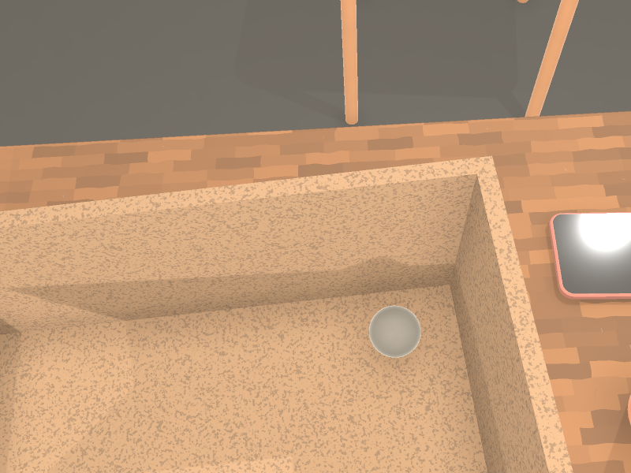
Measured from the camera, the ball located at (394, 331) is 21 inches away.
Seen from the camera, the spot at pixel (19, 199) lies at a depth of 26 inches.
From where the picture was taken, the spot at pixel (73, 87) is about 66 inches away.
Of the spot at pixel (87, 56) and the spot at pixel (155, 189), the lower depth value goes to the spot at pixel (155, 189).
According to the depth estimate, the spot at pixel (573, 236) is 24 inches from the camera.
